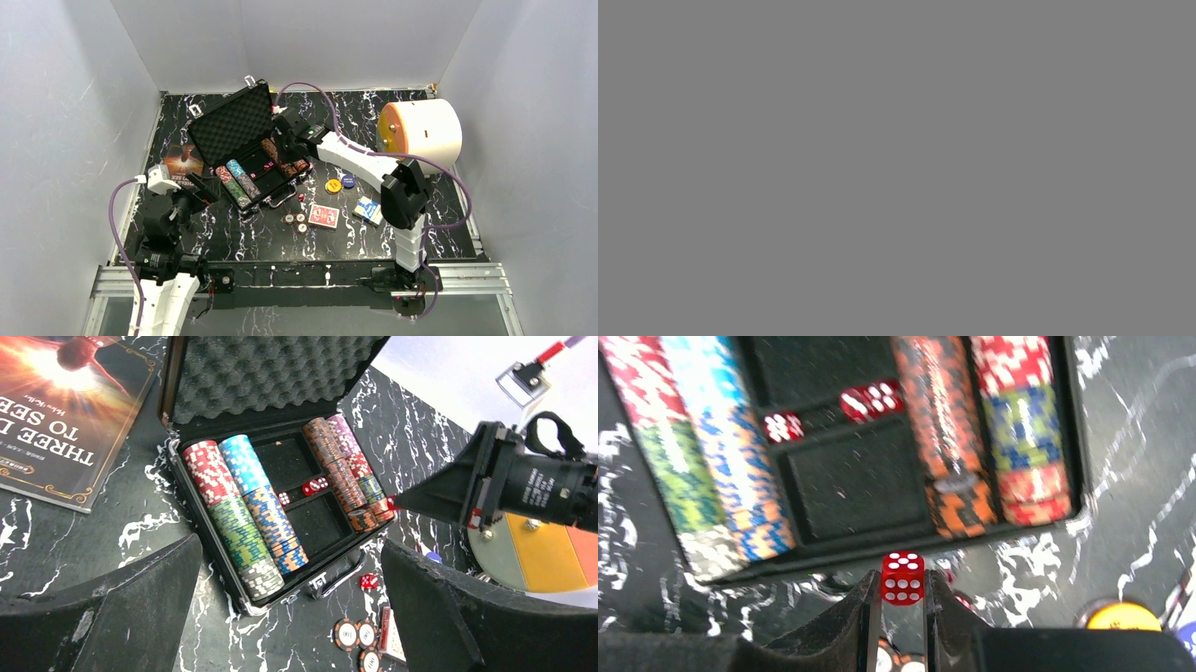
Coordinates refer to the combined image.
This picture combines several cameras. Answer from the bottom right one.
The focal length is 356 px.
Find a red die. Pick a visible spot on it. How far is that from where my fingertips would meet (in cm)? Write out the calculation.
Where the fingertips would meet: at (901, 578), depth ≈ 14.9 cm
Red die: at (903, 577), depth ≈ 14.4 cm
Forward = object depth − fingertip depth = 14.4 − 14.9 = -0.5 cm
Right of the fingertips ≈ 0.1 cm
Down from the fingertips ≈ -0.1 cm
Distance = √(forward² + right² + down²) = √((-0.5)² + 0.1² + (-0.1)²) = 0.5 cm
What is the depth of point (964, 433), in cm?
20.0
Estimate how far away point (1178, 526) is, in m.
0.232
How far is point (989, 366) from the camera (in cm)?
18.8
